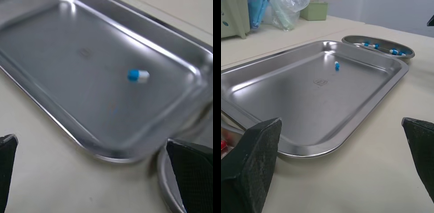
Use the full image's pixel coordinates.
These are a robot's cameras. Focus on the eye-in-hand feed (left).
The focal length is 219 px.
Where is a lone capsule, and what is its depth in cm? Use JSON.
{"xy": [138, 76], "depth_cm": 25.5}
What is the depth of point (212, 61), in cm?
24.8
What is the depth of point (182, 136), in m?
0.199
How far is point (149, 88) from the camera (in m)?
0.250
